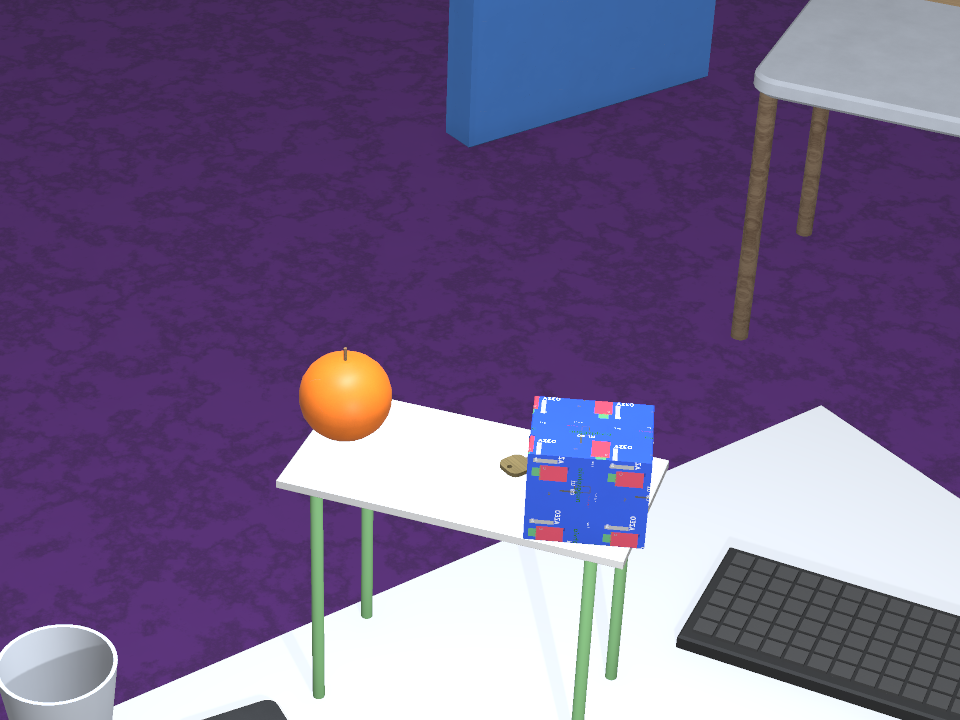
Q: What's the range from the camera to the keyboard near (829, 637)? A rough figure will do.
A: 1.6 m
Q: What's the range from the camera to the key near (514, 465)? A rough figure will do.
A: 1.5 m
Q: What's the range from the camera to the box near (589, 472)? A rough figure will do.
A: 1.4 m
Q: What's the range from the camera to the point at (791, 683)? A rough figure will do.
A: 1.6 m
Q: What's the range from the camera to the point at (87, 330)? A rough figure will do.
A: 3.2 m
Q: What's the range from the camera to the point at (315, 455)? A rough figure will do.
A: 1.5 m
